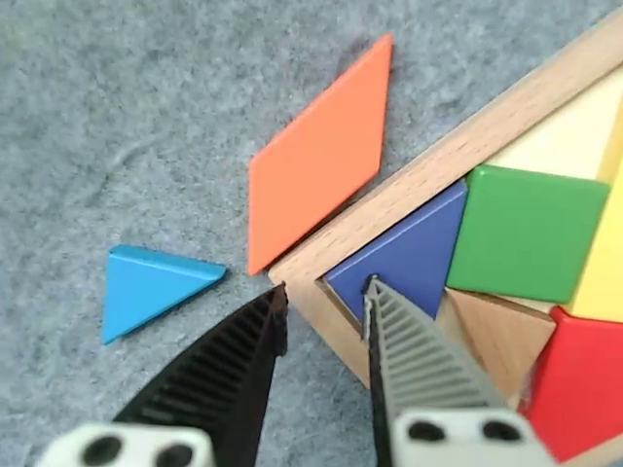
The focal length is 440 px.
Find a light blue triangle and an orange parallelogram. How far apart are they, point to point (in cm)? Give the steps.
Light blue triangle: at (151, 286), depth ≈ 13.3 cm
Orange parallelogram: at (316, 157), depth ≈ 11.8 cm
Gap in the image plane ≈ 6.2 cm
Depth gap = 13.3 - 11.8 = 1.5 cm
Distance = sqrt(gap in the image plane^2 + depth gap^2) = sqrt(6.2^2 + 1.5^2) = 6.4 cm
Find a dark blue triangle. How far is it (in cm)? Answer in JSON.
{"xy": [404, 257], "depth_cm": 12.6}
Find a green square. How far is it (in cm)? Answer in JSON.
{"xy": [526, 233], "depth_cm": 12.0}
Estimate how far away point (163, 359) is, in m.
0.153
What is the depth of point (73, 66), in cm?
12.3
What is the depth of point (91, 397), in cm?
16.0
